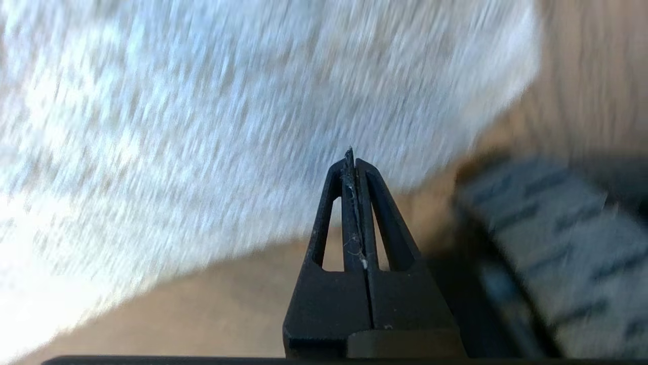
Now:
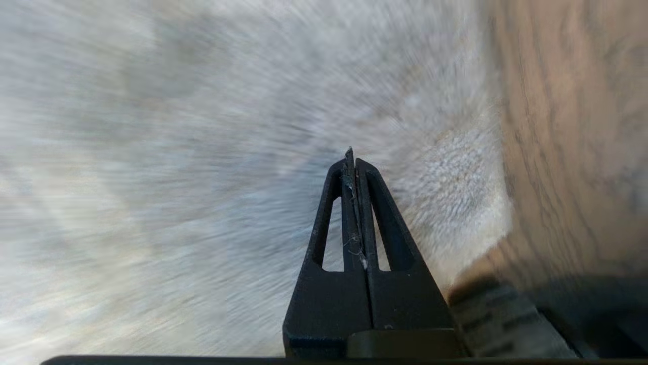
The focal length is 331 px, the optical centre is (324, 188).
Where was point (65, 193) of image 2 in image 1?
out of view
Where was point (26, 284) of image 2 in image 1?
out of view
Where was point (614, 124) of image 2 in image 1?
out of view
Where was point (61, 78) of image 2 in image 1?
out of view
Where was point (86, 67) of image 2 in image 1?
out of view
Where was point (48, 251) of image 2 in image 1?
out of view
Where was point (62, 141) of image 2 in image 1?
out of view
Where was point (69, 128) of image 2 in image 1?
out of view
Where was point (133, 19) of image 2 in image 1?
out of view
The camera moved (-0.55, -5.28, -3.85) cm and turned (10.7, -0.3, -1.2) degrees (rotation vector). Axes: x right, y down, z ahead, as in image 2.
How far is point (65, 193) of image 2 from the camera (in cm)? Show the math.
Same point in image 1: out of view, so can't triangulate
Depth ≈ 14.3 cm
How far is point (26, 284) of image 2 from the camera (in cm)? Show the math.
Same point in image 1: out of view, so can't triangulate
Depth ≈ 16.8 cm
